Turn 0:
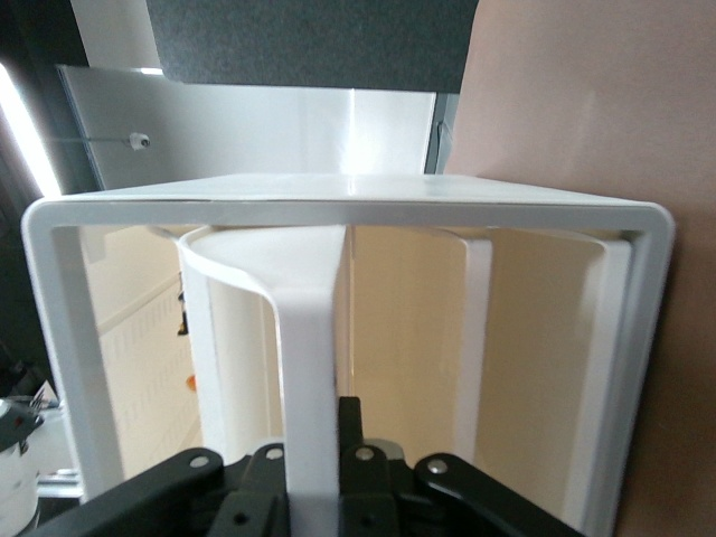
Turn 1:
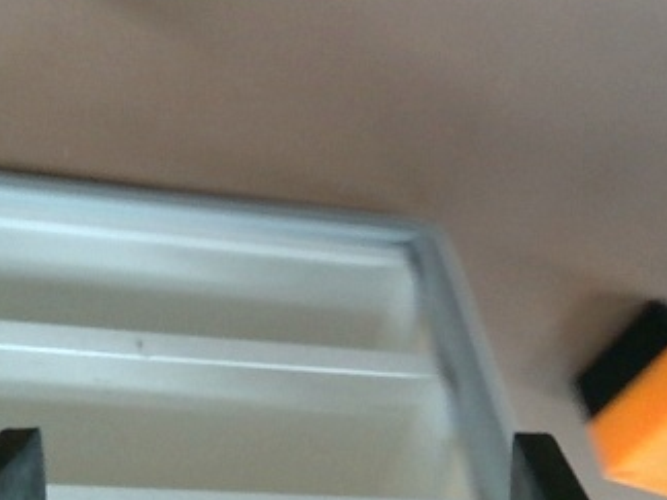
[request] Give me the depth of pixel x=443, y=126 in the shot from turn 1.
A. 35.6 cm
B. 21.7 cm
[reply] A
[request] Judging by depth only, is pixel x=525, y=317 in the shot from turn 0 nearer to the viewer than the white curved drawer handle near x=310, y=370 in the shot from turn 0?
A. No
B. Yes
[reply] A
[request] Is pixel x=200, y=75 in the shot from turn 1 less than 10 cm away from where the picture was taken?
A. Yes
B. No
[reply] B
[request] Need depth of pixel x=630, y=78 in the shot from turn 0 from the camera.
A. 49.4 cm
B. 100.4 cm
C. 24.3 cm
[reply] C
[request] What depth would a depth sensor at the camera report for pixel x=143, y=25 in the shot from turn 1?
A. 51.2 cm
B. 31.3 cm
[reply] B
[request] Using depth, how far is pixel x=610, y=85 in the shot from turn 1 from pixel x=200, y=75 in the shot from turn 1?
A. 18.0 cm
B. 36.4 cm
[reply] A
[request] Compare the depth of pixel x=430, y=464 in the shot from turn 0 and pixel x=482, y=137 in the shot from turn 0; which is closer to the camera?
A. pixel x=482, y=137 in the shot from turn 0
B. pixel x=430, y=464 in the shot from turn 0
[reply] B
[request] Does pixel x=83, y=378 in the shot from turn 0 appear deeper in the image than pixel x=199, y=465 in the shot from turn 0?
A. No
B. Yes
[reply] B
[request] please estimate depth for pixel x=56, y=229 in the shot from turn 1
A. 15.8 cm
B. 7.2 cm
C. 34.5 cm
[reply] C
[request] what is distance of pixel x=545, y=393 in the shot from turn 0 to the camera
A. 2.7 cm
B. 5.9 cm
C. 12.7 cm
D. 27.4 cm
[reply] D
